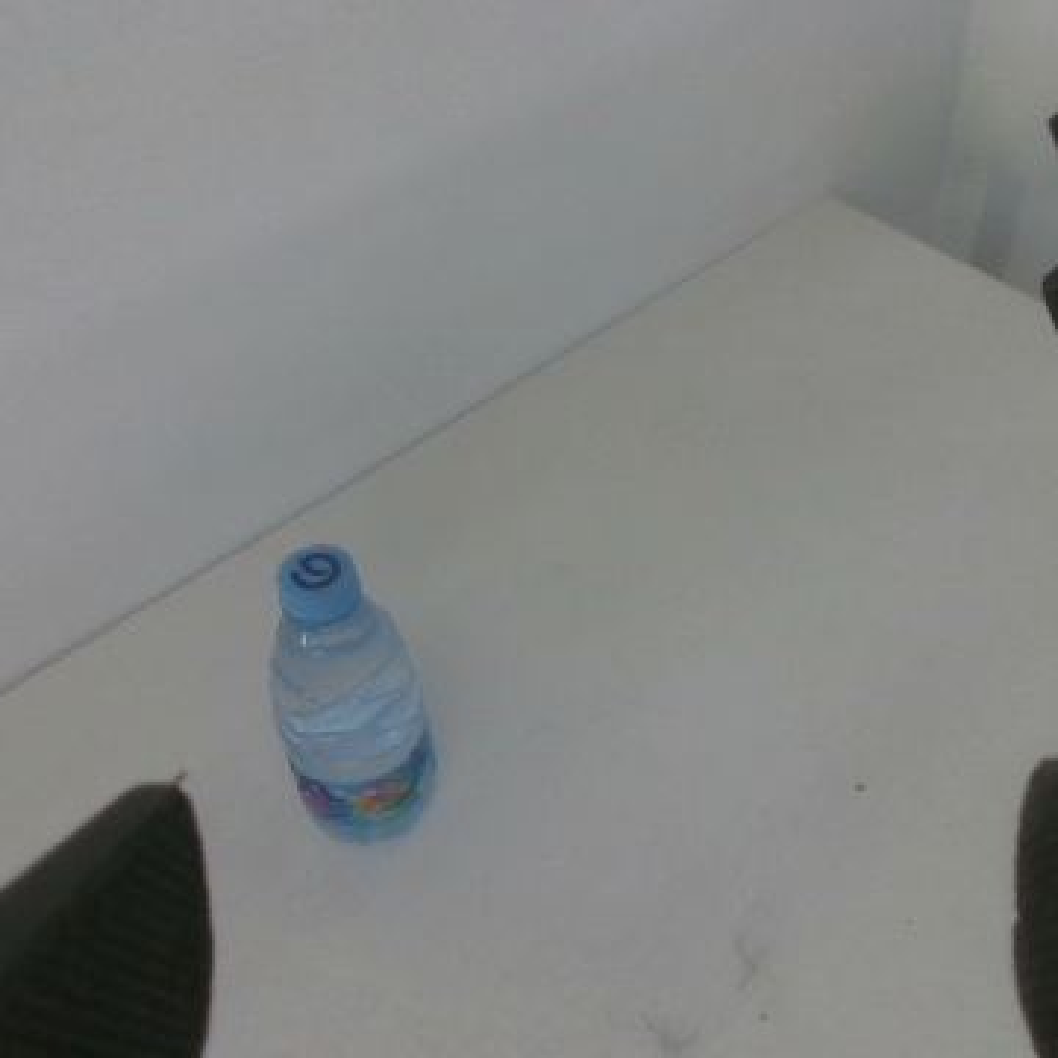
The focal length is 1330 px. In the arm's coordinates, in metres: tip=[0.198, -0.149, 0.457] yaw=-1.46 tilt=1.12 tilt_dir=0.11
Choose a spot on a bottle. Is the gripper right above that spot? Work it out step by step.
Bottle: at (345, 686)
Going straight down, the gripper lands: below the picture
Error right in the picture ≈ -0.099 m
Error up in the picture ≈ 0.268 m
Picture right, in the arm's axes = (cos(yaw), sin(yaw)) = (cos(-1.46), sin(-1.46)) = (0.111, -0.994)
Picture up, in the arm's axes = (-sin(yaw), cos(yaw)) = (0.994, 0.111)
Move = error right × picture right + error up × picture up = -0.099 × (0.111, -0.994) + 0.268 × (0.994, 0.111) = (0.255, 0.128) m
Target = tip + move = (0.198, -0.149) + (0.255, 0.128) = (0.453, -0.021) m
Length of the move = √(0.255² + 0.128²) = 0.285 m
Lined up (within 0.02 m)? 0.285 ≥ 0.02, so no
